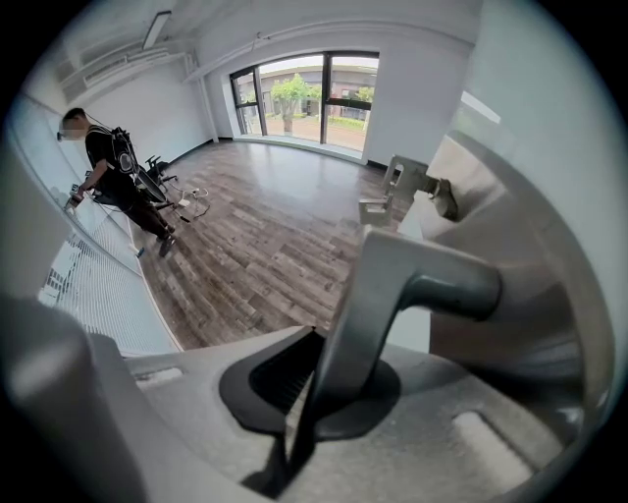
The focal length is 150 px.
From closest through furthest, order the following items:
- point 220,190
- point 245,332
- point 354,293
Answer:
point 354,293, point 245,332, point 220,190

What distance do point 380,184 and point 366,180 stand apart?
0.201 meters

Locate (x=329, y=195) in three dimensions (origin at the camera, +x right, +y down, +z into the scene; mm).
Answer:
(145, -687, 1711)

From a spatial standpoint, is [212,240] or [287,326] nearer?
[287,326]

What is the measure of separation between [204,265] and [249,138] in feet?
11.155

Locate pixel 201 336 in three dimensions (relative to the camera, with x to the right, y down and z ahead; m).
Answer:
(-0.835, 0.609, 0.828)

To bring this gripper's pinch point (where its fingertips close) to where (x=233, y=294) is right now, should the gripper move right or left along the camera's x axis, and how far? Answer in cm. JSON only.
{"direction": "left", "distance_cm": 64.0}

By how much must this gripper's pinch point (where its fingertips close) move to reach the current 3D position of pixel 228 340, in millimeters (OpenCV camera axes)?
(-604, 552, 736)

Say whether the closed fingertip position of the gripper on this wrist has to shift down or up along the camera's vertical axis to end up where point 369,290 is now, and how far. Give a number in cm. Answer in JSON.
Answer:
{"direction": "up", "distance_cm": 3.6}

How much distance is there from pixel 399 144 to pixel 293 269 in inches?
85.99

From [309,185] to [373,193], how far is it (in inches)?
32.50

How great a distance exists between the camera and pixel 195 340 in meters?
0.804

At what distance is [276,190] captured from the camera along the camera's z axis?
1752 mm

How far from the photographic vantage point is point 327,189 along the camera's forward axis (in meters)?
1.774

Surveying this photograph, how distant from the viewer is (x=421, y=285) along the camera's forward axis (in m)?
0.062

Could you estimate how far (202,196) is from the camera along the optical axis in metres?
1.708

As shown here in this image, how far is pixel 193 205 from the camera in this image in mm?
1608

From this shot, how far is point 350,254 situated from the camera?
126.9 cm

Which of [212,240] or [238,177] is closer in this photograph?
[212,240]

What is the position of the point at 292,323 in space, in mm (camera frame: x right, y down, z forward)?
(-166, 489, 953)

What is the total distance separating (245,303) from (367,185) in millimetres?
1962

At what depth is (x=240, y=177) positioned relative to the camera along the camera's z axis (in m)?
1.955

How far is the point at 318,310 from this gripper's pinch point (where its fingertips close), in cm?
97.4

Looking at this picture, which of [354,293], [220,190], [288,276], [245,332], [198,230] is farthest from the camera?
[220,190]

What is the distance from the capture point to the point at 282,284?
110.5 centimetres

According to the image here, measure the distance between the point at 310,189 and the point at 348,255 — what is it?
3.365 feet

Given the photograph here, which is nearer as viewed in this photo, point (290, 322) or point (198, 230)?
point (290, 322)
